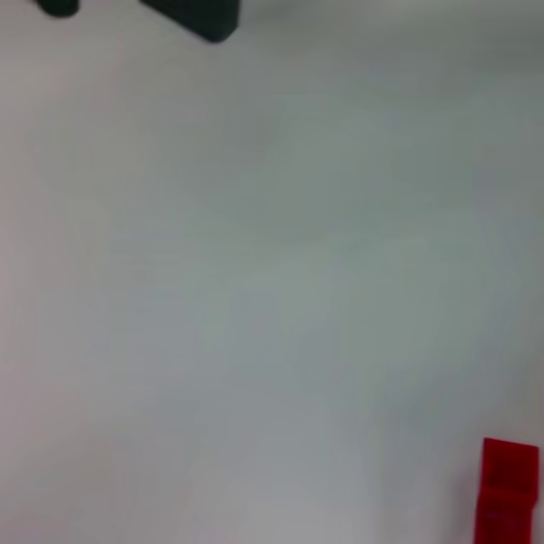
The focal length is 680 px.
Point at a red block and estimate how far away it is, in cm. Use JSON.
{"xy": [510, 464], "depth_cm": 20.1}
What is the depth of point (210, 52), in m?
0.270
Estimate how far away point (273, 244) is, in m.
0.241
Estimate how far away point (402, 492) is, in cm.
21.0
